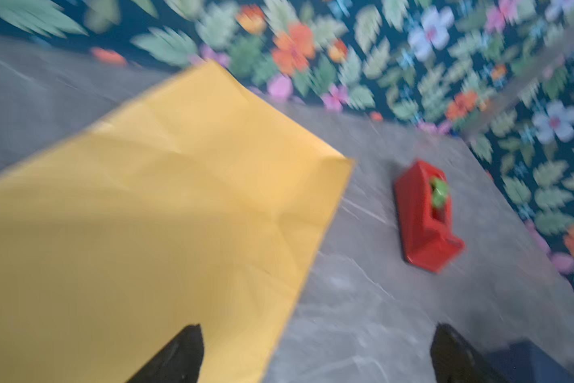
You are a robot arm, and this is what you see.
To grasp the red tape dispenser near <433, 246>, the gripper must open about 8 centimeters.
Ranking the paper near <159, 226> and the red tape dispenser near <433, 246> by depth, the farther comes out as the red tape dispenser.
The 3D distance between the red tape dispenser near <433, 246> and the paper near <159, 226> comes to 33 centimeters.
